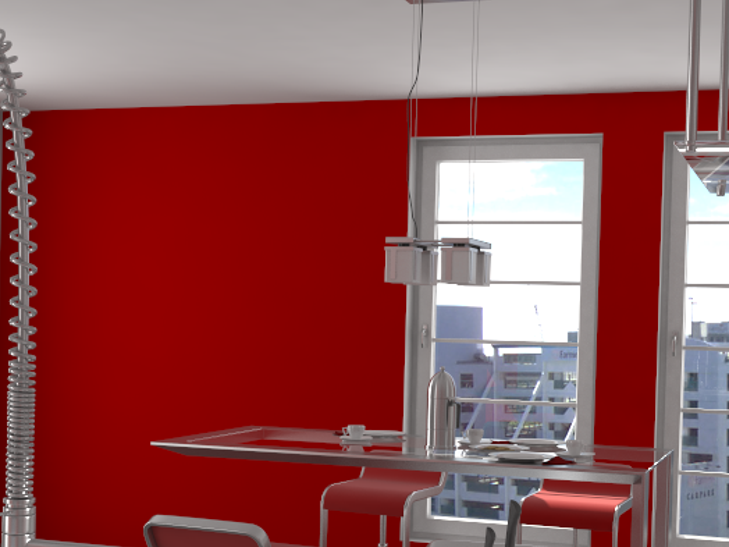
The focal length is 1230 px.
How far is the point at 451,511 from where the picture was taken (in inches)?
253

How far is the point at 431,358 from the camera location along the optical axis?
6.48 metres

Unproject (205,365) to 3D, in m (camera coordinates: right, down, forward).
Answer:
(-0.87, 0.51, 6.81)

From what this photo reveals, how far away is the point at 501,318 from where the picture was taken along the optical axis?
6.37m

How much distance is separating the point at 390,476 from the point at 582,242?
1669 mm

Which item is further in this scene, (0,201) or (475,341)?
(0,201)

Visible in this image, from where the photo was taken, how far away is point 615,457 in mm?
4113

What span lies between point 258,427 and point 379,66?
5.91 feet

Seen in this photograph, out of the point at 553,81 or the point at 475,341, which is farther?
the point at 475,341

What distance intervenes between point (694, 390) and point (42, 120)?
3963 mm

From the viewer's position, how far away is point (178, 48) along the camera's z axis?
17.9 feet

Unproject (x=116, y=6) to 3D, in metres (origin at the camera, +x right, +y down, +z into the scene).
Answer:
(-0.93, -1.00, 4.78)

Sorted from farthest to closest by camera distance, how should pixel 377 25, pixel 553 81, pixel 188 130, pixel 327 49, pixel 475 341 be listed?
pixel 188 130 → pixel 475 341 → pixel 553 81 → pixel 327 49 → pixel 377 25

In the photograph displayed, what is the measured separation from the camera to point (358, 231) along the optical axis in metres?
6.54

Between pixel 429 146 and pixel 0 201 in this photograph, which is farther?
pixel 0 201

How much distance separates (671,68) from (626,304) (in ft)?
3.88

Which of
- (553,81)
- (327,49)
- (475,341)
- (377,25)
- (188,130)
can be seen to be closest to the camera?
(377,25)

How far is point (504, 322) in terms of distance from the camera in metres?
6.37

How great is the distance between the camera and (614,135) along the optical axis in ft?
20.0

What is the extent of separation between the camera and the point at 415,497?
504cm

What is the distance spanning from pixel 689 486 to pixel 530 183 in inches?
68.2

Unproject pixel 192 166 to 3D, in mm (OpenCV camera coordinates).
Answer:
(-942, -586, 6895)

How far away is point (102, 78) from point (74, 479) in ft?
7.62
